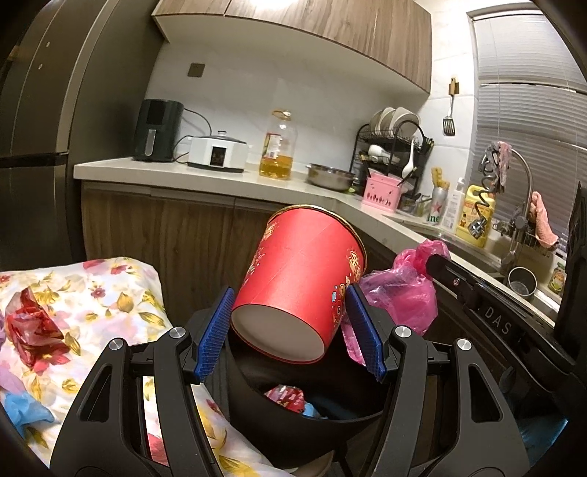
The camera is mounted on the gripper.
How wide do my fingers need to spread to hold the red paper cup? Maybe 5.4 cm.
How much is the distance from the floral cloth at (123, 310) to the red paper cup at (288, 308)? That's roughly 32.0 cm.
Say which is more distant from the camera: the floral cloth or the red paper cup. That would be the floral cloth.
